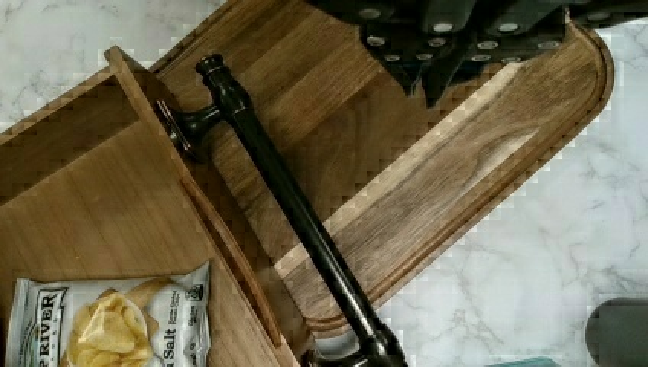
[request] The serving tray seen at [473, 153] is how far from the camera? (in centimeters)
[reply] 44 cm or so.
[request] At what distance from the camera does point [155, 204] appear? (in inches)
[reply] Roughly 17 in from the viewpoint.
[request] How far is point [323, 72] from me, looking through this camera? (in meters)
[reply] Somewhere near 0.46 m.
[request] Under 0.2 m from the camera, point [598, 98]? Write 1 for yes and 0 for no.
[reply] 0
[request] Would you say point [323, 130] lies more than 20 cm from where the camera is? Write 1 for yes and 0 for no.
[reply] 1
